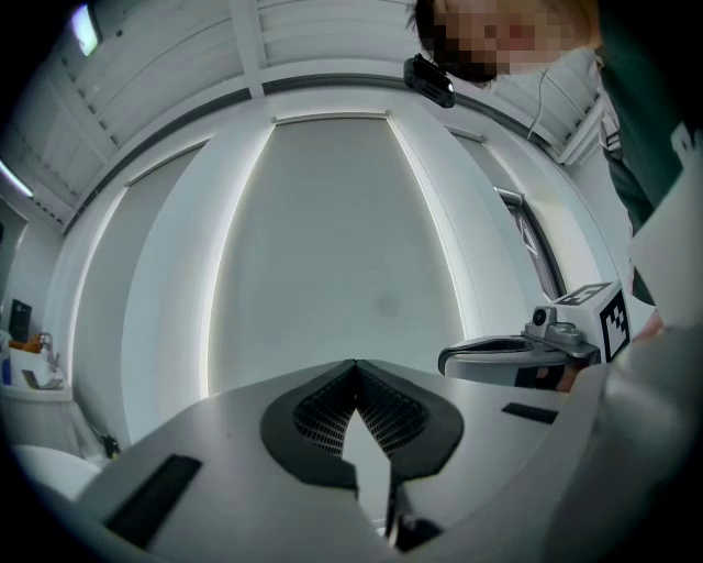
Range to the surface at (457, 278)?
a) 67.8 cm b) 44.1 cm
b) 44.1 cm

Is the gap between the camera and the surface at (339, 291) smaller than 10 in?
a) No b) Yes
a) No

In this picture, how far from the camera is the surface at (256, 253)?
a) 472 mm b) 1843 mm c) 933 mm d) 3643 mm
a) 472 mm

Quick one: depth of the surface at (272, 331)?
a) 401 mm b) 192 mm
a) 401 mm

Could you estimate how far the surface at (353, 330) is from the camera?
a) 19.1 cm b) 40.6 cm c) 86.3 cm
b) 40.6 cm

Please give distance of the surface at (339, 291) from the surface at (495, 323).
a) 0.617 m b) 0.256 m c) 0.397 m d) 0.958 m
c) 0.397 m

